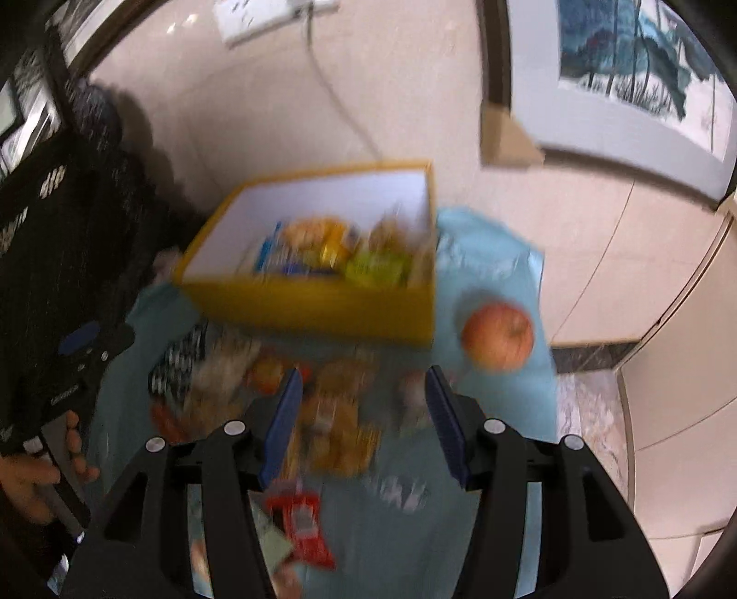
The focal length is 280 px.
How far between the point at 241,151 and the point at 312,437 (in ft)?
1.461

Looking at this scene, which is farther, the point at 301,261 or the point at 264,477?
the point at 301,261

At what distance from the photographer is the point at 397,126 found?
35.2 centimetres

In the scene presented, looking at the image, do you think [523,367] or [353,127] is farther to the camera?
[353,127]

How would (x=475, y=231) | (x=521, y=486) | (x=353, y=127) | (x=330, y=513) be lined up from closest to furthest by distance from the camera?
(x=521, y=486)
(x=330, y=513)
(x=353, y=127)
(x=475, y=231)

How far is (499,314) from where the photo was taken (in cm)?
25.2

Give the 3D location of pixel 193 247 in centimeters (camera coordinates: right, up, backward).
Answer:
(-24.1, 7.6, -34.1)

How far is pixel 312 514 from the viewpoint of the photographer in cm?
21.1

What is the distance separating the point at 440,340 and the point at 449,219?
0.672 ft

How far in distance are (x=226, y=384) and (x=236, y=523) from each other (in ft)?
0.977

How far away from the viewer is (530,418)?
0.246 m

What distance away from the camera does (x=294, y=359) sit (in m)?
0.339

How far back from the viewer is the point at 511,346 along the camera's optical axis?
0.243 meters

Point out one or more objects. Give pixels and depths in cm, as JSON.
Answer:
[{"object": "teal cloth", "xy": [498, 267], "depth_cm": 37.6}, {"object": "yellow box", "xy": [322, 308], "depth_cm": 28.7}, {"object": "apple", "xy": [498, 336], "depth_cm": 24.7}]

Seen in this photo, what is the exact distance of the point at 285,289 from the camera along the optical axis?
26.7cm

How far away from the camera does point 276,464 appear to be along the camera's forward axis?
73mm

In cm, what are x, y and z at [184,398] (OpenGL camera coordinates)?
(-25.9, -13.8, -32.7)

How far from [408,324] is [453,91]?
12.47 inches
